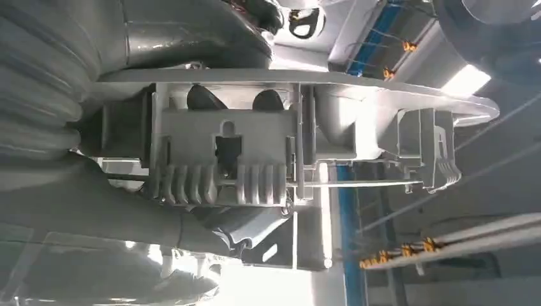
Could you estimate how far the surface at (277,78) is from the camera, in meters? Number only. 0.084
